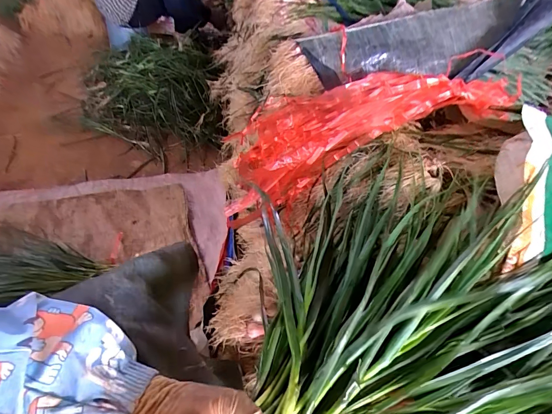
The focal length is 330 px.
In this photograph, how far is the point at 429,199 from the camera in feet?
1.446

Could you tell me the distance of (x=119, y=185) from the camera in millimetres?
1011

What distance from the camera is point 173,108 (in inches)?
48.53

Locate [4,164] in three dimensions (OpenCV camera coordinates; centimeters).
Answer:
(-86.8, -13.7, 104.8)

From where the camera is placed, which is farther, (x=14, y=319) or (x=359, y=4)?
(x=359, y=4)

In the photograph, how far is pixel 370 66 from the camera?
68.6 centimetres

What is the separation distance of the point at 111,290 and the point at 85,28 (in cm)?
146.2

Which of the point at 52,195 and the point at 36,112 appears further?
the point at 36,112

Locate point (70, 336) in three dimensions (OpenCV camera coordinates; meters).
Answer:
(-0.172, 0.109, 0.276)

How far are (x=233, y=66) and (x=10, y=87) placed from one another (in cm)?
85.3

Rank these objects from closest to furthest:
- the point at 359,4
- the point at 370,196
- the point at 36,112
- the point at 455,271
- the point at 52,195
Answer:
the point at 455,271, the point at 370,196, the point at 359,4, the point at 52,195, the point at 36,112

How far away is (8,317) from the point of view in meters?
0.281

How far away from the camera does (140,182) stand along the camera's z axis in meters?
1.048

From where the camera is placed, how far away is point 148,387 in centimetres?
27.7

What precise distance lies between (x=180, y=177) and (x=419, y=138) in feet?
2.545

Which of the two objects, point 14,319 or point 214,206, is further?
point 214,206

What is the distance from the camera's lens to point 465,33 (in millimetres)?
668

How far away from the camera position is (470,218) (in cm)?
41.7

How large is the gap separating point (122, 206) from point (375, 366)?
856 mm

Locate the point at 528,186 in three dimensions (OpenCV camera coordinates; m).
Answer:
(0.317, -0.025, 0.413)

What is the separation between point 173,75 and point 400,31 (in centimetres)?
87.4

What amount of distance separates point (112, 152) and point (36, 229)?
0.377 metres

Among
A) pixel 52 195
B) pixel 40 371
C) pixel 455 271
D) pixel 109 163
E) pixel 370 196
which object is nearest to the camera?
pixel 40 371
